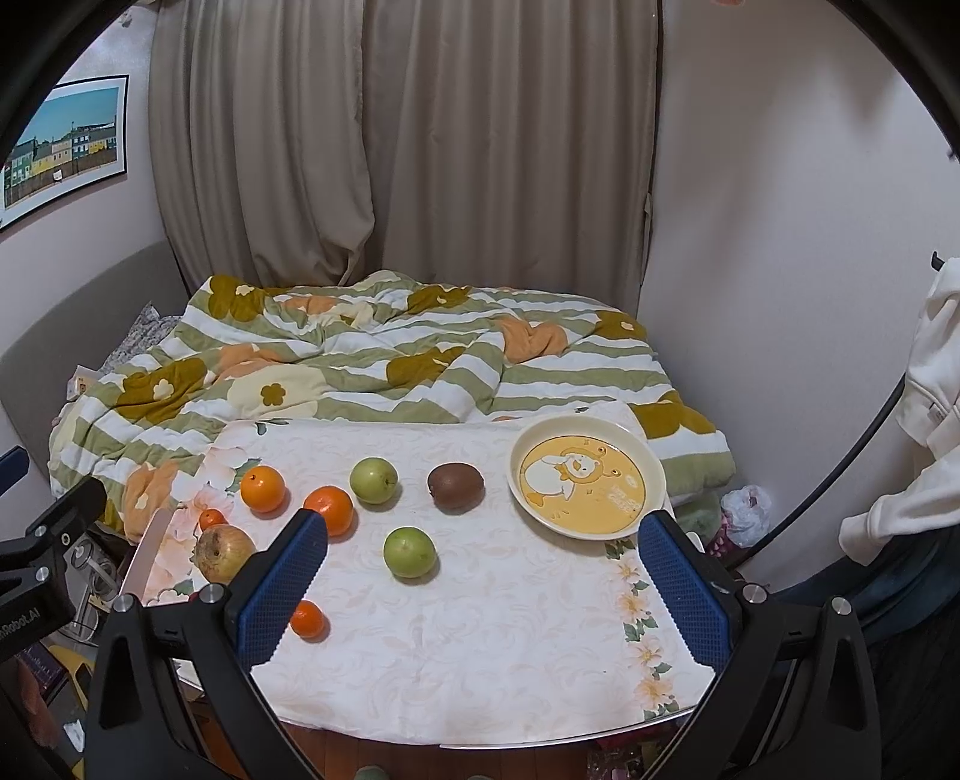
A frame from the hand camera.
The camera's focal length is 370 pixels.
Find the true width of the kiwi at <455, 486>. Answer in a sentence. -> Width-wise, the kiwi at <455, 486> comes in at 6.2 centimetres.
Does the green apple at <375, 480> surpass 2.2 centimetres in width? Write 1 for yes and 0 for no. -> 1
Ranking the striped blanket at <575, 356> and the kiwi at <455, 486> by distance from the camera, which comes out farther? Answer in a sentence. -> Given the striped blanket at <575, 356> and the kiwi at <455, 486>, the farther one from the lens is the striped blanket.
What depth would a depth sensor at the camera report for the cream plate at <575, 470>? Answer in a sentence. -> By my estimate, the cream plate at <575, 470> is 45.9 centimetres from the camera.
